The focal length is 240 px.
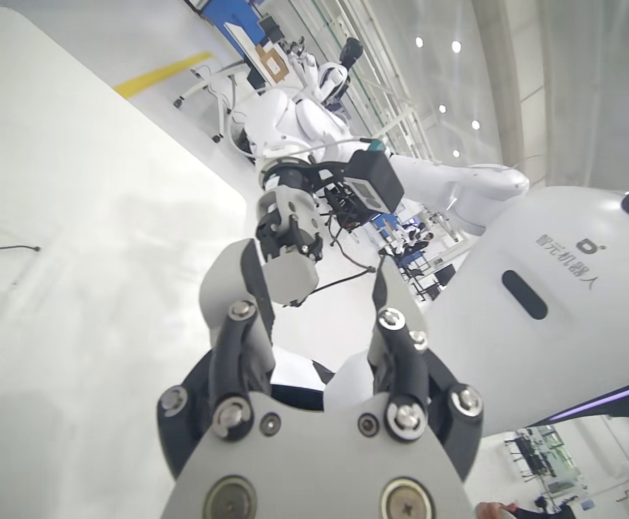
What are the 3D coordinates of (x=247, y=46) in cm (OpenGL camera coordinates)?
(-56.9, 167.2, -175.1)

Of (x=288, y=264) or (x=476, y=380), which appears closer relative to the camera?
(x=288, y=264)

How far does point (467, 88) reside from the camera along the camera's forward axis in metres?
4.280

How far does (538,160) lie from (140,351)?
6405mm

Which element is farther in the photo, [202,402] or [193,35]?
[193,35]

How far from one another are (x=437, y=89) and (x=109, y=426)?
253.75 inches

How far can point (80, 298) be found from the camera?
245mm

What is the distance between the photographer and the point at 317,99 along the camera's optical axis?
6.850ft

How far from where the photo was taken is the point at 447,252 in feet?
16.380

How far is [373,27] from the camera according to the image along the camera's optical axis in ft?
14.215

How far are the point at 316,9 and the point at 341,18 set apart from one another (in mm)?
495

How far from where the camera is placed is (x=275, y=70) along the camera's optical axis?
6.554 feet

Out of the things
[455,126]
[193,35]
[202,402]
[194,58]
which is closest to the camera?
[202,402]

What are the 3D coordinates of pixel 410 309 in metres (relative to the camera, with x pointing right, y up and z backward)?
(0.036, -0.020, -0.094)

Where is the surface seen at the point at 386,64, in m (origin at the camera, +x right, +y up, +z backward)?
(1.397, 4.089, -4.735)

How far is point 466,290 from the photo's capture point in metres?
0.353

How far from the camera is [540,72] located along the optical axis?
10.465ft

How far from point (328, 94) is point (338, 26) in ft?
12.219

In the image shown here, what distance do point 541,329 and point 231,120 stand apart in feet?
10.069

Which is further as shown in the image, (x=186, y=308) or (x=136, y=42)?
(x=136, y=42)

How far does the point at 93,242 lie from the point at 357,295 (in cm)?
291.7

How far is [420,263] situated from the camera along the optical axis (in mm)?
5120

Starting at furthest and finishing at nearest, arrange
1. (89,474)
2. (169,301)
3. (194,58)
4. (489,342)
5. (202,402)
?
(194,58), (169,301), (489,342), (89,474), (202,402)
